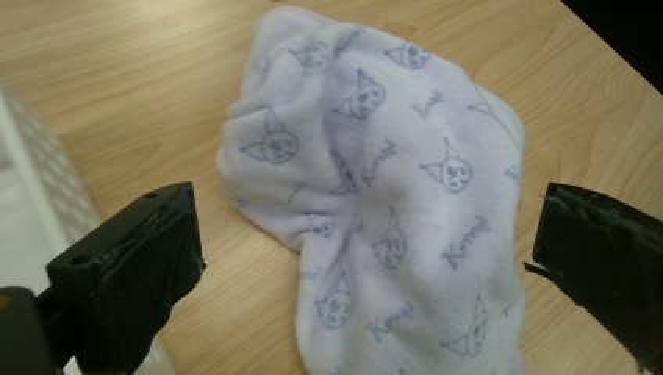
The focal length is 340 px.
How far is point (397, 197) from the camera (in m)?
0.162
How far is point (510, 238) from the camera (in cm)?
15.7
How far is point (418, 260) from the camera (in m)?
0.150
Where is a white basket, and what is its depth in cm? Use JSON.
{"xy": [38, 188], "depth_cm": 12.2}
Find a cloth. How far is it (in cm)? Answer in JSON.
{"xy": [391, 188], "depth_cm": 16.4}
